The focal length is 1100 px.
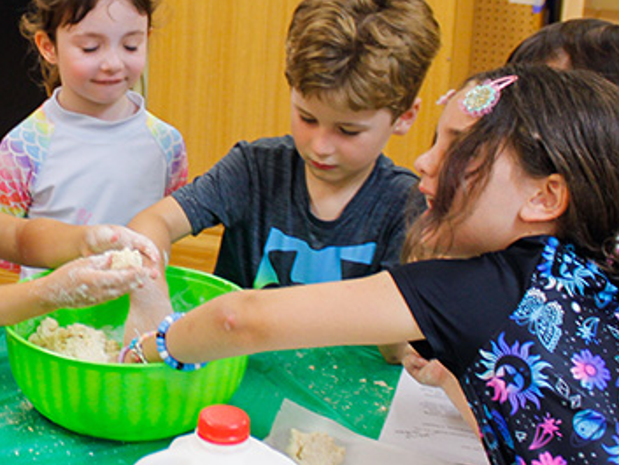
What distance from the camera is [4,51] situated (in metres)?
4.05

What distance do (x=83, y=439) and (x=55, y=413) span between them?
40 mm

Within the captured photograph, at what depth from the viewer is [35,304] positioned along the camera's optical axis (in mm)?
1215

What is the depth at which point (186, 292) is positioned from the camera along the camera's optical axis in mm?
1412

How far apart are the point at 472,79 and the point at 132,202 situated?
0.84m

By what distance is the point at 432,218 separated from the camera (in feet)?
3.44

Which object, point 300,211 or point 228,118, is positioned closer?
point 300,211

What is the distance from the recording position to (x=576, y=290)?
0.99 m

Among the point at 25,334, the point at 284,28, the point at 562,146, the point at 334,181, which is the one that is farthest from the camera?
the point at 284,28

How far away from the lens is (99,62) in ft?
5.71

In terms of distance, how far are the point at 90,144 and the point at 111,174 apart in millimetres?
60

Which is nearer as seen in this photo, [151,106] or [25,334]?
[25,334]

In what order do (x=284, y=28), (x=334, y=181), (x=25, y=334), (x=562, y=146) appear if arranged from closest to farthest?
(x=562, y=146)
(x=25, y=334)
(x=334, y=181)
(x=284, y=28)

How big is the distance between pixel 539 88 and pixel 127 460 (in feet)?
1.77

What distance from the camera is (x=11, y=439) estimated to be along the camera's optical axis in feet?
3.65

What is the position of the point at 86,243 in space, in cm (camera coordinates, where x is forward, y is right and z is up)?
(141, -29, -1)

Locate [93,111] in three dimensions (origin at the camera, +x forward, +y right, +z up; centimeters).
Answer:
(184, -36, 20)

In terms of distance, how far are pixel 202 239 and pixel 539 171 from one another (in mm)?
2605

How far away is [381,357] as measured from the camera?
1.40 metres

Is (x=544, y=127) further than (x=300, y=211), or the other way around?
(x=300, y=211)

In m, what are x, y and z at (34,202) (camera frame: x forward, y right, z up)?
(1.83, -0.46, 0.05)

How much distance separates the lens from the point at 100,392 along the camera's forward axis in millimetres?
1076

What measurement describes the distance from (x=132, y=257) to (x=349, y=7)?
45cm
